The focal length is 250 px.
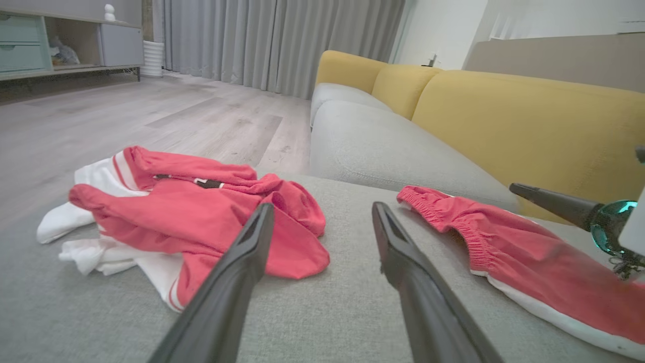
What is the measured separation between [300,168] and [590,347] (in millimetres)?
1219

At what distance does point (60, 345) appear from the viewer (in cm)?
14.0

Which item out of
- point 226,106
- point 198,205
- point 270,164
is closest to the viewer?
point 198,205

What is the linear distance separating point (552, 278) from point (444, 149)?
0.72m

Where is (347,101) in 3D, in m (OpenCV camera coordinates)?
(0.153, -0.572, 1.531)

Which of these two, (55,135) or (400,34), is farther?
(400,34)

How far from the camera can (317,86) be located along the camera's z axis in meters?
2.44

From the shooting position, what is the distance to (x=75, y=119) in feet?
4.26

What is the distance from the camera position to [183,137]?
139.8 cm

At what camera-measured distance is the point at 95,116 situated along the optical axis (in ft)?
4.56

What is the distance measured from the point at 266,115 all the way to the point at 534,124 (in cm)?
192.7

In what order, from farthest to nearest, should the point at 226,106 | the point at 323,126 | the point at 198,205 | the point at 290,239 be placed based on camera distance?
the point at 226,106, the point at 323,126, the point at 290,239, the point at 198,205

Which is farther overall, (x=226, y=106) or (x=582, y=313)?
(x=226, y=106)

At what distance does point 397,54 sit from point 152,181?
3401 mm

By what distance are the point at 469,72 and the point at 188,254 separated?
56.99 inches

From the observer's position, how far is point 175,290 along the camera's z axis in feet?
0.55

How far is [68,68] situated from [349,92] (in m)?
2.07

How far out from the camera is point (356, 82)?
2629 millimetres

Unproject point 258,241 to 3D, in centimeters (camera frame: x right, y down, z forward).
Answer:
(-2.1, 1.6, 8.1)

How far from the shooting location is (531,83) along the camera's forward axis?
0.80 metres

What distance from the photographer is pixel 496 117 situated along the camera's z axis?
88.1 centimetres

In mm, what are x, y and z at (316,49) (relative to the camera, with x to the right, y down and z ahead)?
(-88, -1910, 3241)

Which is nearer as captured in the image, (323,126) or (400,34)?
(323,126)
